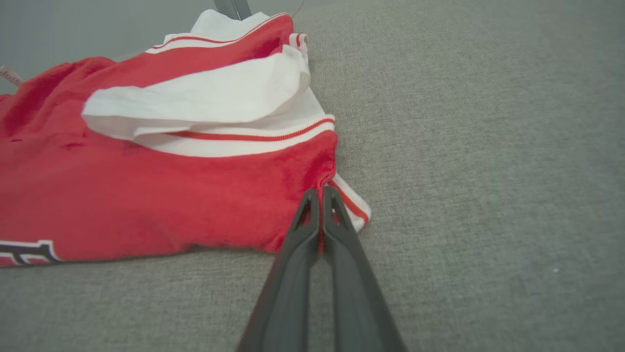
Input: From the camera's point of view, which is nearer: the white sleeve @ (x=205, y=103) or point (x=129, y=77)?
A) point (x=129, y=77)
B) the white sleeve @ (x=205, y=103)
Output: B
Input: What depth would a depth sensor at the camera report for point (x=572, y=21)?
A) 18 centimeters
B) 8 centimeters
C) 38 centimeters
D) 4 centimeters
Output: A
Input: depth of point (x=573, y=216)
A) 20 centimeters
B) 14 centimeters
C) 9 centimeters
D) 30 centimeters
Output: C
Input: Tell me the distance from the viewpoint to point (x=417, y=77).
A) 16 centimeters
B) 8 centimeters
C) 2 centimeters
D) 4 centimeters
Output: A
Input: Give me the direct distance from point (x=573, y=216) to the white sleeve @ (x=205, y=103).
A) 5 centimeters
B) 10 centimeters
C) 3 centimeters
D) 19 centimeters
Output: D
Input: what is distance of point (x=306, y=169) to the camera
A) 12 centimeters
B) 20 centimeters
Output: A
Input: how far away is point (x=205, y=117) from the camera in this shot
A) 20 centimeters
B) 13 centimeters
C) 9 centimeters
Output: B
